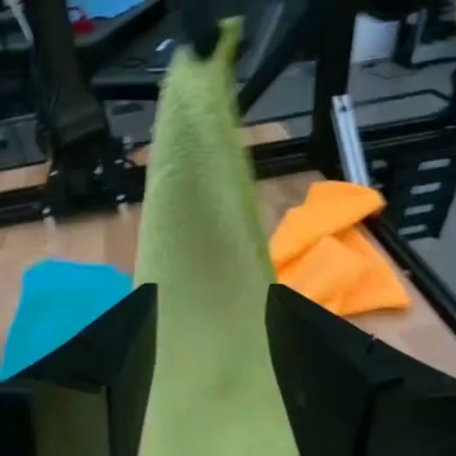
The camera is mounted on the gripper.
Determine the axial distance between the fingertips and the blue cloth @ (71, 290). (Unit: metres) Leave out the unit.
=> 0.323
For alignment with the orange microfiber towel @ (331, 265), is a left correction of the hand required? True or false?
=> False.
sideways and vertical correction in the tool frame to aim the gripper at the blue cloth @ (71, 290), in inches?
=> left 5.3, down 6.6
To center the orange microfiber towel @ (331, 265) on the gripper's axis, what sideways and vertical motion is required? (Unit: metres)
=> right 0.142, down 0.116
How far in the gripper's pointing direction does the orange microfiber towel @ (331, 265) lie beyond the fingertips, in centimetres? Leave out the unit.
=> 27.9
